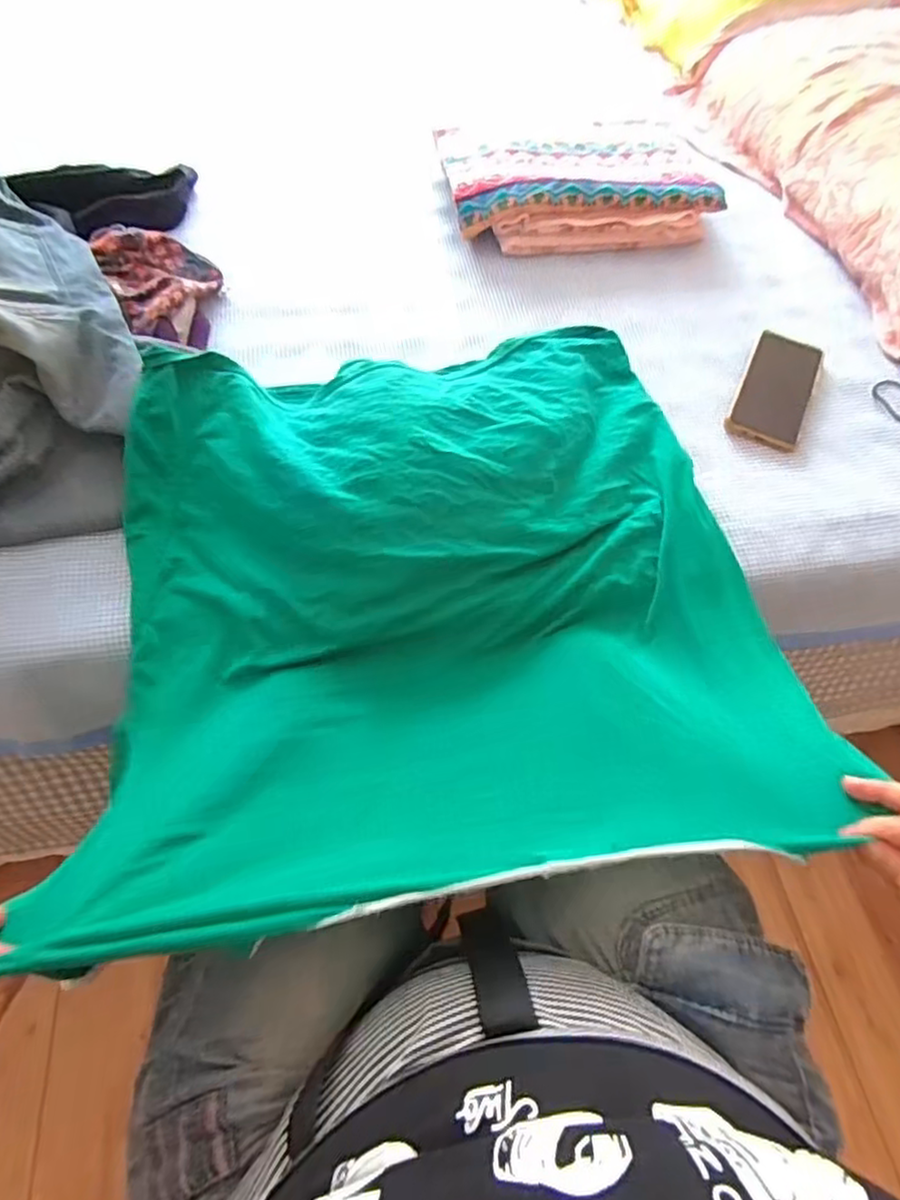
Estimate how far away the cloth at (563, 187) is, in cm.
87.7
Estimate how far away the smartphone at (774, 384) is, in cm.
70.3
